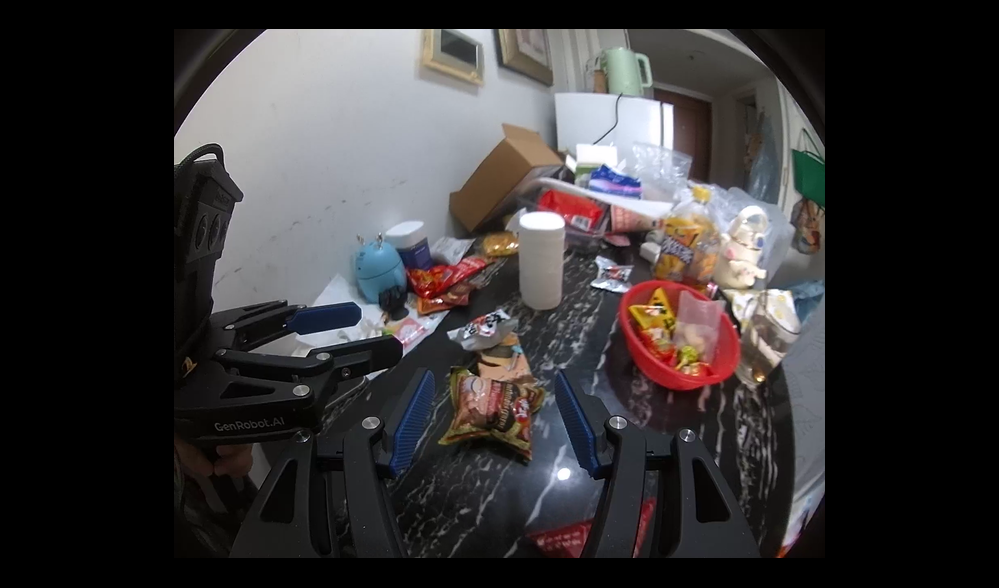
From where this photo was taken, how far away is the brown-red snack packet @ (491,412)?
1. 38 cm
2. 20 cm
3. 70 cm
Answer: 2
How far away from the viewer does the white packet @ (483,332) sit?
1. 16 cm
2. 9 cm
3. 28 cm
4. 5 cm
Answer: 3
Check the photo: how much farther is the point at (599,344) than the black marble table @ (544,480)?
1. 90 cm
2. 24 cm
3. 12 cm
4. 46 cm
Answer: 3
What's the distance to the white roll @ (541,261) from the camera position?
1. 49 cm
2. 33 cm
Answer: 2
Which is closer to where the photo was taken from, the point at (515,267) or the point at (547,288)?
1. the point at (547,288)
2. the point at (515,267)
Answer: 1
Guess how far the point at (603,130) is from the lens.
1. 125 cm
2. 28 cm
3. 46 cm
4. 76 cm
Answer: 4
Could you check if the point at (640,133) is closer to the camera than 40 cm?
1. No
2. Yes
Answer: 1
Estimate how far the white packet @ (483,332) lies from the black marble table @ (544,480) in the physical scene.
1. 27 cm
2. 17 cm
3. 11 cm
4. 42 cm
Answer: 2
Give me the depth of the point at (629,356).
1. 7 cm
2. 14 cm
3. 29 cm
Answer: 3
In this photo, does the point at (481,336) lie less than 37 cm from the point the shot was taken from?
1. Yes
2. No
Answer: 1
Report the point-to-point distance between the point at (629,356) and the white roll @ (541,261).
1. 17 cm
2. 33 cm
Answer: 1
